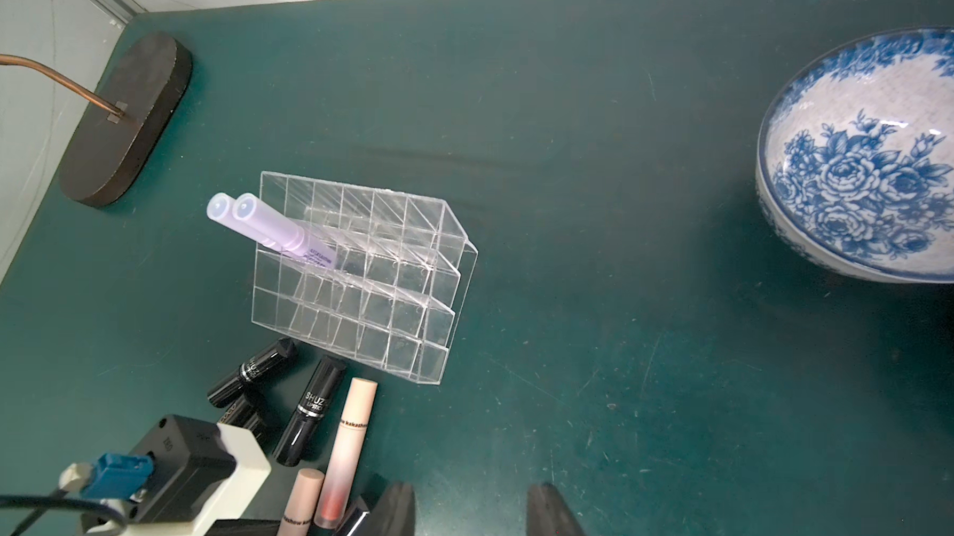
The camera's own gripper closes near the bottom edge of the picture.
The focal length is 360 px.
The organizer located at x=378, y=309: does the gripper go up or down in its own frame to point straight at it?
down

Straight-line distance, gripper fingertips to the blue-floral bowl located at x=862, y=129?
26.1 cm

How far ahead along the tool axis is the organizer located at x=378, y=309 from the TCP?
18.6 cm

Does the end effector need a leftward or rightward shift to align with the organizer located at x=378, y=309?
left

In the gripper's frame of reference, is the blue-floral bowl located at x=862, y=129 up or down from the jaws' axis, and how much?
up 7.9 cm

